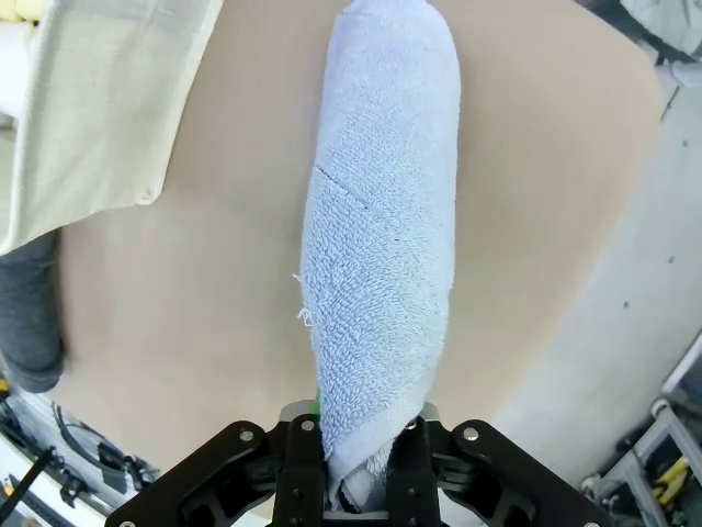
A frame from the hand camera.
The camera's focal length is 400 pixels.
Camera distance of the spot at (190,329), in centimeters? 32.7
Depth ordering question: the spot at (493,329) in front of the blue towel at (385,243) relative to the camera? no
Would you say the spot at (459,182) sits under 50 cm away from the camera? yes
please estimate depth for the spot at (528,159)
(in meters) 0.243
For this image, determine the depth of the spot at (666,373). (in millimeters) 1263
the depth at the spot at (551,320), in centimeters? 28.2
